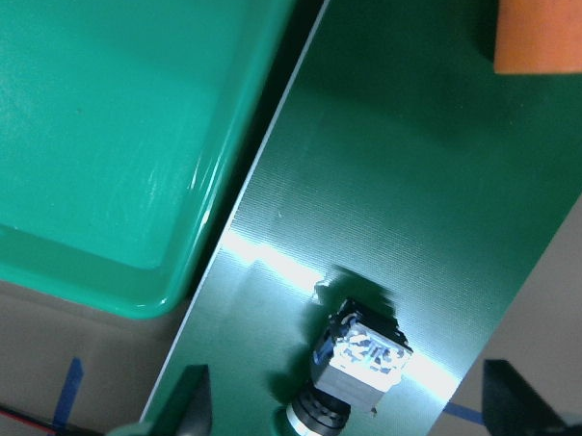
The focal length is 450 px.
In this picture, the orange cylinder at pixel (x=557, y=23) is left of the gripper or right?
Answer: right
